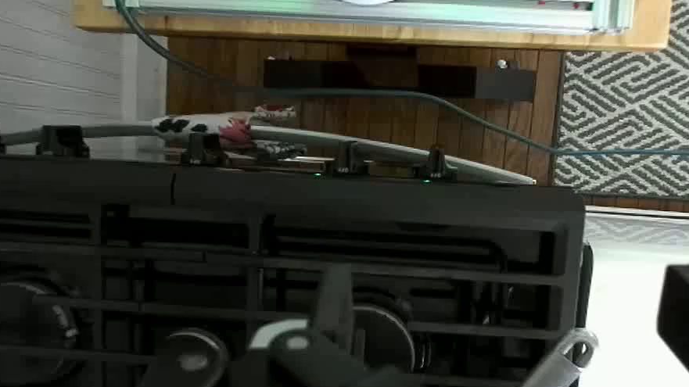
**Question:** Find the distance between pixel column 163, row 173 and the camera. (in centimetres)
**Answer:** roughly 54.0 centimetres

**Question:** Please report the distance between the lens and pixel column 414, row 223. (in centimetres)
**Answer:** roughly 52.1 centimetres

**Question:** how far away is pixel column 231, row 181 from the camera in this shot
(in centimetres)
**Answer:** roughly 53.0 centimetres

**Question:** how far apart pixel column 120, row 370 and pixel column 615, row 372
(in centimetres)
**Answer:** roughly 47.5 centimetres

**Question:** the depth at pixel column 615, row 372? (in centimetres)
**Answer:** roughly 51.3 centimetres

